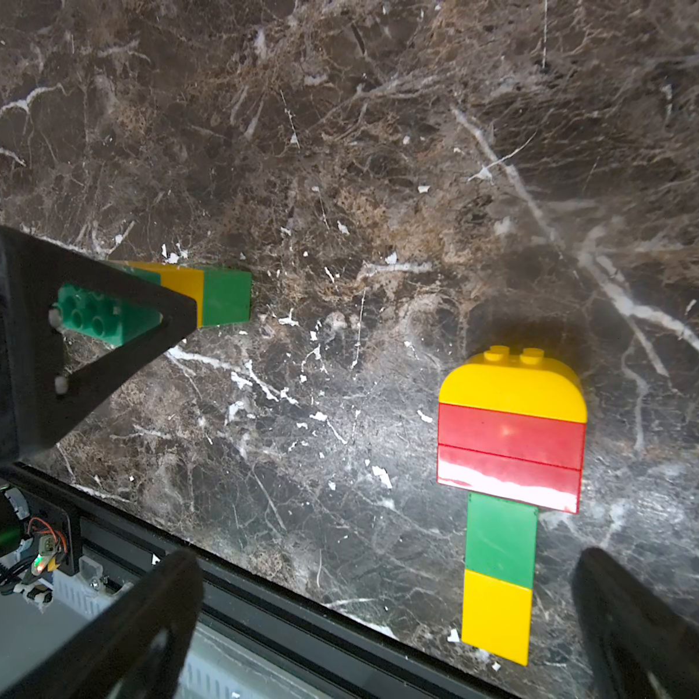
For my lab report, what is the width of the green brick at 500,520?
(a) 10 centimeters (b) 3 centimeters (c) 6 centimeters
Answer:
b
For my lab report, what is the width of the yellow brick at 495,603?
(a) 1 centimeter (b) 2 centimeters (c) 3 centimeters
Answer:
c
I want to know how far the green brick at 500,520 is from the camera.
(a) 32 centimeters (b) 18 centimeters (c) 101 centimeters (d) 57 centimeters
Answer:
b
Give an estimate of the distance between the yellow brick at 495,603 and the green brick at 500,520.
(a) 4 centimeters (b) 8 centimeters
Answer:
a
